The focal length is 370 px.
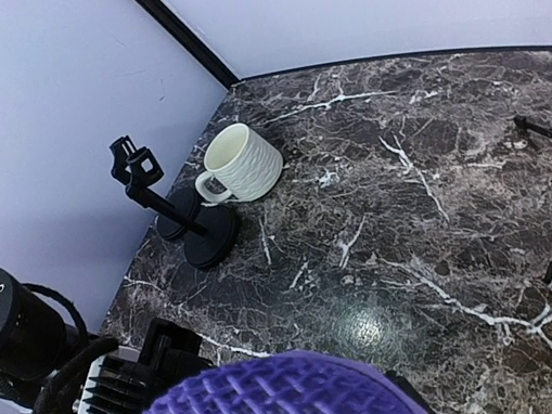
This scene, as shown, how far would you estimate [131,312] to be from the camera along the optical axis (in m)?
0.65

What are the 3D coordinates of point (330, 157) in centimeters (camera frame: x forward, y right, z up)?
(53.3, 7.9, 7.2)

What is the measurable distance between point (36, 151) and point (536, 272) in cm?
80.1

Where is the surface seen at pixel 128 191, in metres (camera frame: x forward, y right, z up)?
(0.513, -0.215, 0.023)

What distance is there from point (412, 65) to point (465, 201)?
0.27 m

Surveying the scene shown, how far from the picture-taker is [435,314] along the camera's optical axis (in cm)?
33.3

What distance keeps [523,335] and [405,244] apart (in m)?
0.17

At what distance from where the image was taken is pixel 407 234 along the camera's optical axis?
0.40 m

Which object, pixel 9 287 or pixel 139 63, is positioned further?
pixel 139 63

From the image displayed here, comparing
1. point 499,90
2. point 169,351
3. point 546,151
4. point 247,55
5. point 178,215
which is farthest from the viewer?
point 247,55

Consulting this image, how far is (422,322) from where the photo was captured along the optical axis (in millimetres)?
337

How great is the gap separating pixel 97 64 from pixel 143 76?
0.11 meters

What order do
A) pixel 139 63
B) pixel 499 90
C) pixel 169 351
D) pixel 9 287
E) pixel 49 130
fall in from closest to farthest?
pixel 9 287 → pixel 169 351 → pixel 499 90 → pixel 49 130 → pixel 139 63

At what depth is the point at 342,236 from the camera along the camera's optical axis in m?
0.45

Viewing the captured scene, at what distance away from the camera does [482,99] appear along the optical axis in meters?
0.42

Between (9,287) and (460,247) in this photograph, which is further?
(460,247)

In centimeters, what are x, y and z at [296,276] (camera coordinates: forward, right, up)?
(46.3, 2.6, -8.8)

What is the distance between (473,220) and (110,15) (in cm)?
77.9

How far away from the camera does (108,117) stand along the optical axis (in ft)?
2.34

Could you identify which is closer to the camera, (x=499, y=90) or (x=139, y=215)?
(x=499, y=90)

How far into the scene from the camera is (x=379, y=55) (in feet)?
2.00

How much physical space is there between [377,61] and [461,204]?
32.4 centimetres

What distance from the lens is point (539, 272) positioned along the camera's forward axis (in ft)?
0.94
